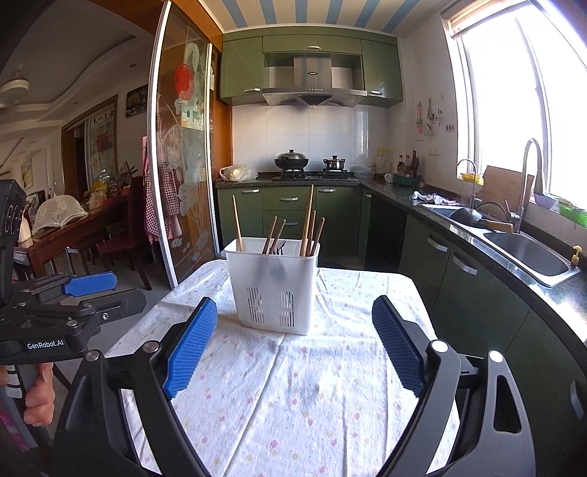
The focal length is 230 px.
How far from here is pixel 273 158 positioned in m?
2.330

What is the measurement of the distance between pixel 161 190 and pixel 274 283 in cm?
112.2

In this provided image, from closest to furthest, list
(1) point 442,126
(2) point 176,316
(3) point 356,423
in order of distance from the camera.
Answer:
1. (3) point 356,423
2. (2) point 176,316
3. (1) point 442,126

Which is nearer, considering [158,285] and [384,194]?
[384,194]

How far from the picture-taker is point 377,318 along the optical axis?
108 millimetres

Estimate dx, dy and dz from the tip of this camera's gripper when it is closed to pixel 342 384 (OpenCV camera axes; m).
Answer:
(0.073, 0.170, 0.147)

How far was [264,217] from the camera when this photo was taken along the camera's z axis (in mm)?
2013

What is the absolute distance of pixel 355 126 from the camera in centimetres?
218.1

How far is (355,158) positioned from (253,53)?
1.566 meters

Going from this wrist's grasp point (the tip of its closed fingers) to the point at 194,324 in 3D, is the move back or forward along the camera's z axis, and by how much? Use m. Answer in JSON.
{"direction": "back", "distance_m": 0.035}

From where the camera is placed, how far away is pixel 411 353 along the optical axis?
2.85 inches

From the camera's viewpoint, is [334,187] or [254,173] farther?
[254,173]

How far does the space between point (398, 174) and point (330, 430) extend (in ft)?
6.592

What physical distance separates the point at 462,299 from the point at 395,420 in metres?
0.565

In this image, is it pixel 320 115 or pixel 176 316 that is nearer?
pixel 176 316

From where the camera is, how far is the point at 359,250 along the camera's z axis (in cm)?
202.8

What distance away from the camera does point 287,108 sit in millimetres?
2128

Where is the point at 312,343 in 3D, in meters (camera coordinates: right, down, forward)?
(0.036, 0.171, 0.356)

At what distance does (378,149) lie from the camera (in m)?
2.253

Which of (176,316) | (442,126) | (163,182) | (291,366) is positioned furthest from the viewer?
(442,126)

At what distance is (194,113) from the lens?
1390mm

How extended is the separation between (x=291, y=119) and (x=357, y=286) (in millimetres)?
2182

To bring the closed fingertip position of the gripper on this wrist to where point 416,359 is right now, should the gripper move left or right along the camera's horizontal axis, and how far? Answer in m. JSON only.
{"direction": "right", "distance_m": 0.046}

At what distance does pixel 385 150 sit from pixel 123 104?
11.378 feet

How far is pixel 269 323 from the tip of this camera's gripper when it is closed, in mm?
277

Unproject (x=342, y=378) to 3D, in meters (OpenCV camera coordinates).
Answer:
(0.076, 0.203, 0.287)

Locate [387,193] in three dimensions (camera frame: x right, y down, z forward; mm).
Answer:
(617, -312, 1344)
